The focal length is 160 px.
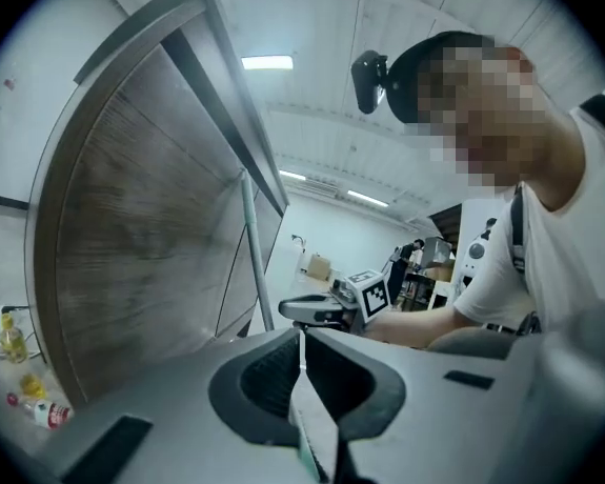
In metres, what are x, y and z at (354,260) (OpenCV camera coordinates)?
(1.682, 0.597, 5.019)

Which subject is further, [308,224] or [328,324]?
[308,224]

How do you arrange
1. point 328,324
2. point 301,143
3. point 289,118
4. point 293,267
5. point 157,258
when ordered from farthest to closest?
point 301,143 → point 289,118 → point 293,267 → point 328,324 → point 157,258

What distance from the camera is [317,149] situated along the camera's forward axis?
11.136 feet

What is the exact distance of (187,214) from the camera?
19.5cm

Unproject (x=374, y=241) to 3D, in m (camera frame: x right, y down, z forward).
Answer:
(2.385, -0.026, 5.040)

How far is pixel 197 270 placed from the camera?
25.5 cm

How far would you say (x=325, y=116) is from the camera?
2.249 m

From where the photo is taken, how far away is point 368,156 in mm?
3030

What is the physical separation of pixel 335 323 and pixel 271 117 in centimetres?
364.2

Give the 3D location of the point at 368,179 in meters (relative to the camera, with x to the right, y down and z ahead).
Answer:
(1.731, -1.646, 3.844)

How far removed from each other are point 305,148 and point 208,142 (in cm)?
388.4

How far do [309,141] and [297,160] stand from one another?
0.866m

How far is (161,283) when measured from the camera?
171mm

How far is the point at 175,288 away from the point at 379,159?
3.821 meters

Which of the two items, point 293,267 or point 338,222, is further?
point 338,222

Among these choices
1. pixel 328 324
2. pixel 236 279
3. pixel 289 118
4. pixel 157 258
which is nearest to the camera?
pixel 157 258

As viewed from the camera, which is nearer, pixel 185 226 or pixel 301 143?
pixel 185 226

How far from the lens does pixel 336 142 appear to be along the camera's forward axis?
9.744 feet

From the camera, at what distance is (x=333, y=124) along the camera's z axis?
2.295 metres

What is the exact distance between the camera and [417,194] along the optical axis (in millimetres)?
3588

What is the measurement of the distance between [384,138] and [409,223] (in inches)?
143.19

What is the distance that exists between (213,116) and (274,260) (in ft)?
6.745
